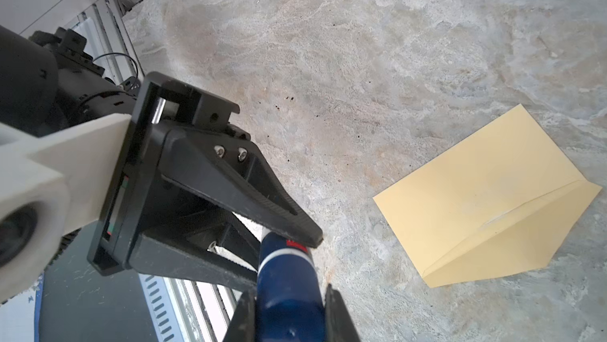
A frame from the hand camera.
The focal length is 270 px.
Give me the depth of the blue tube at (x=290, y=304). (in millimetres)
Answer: About 88 millimetres.
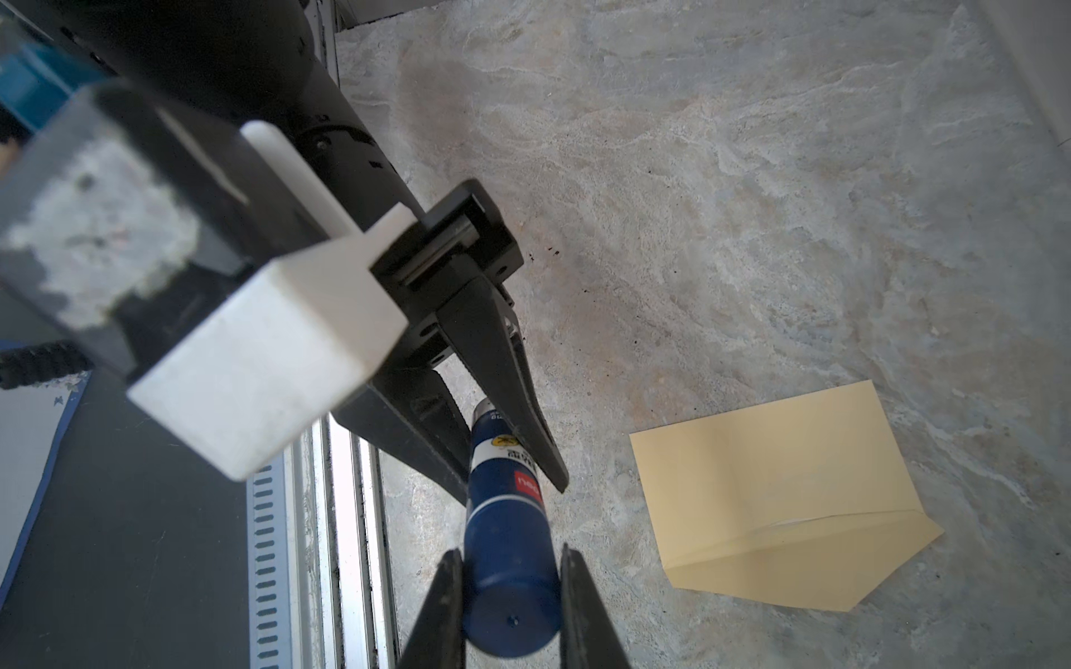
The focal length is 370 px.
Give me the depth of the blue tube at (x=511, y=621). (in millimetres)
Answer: About 84 millimetres.
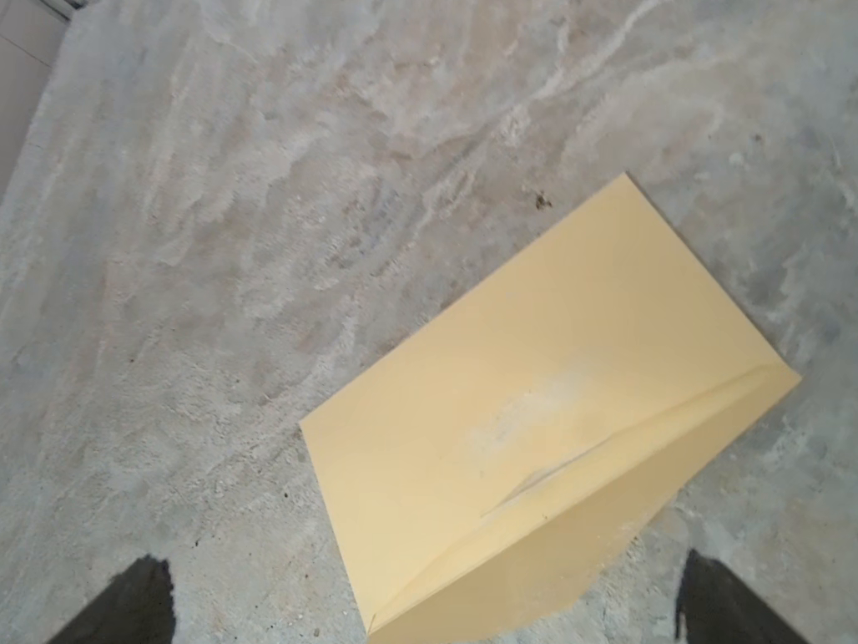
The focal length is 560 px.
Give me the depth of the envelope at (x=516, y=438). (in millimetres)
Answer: About 267 millimetres.
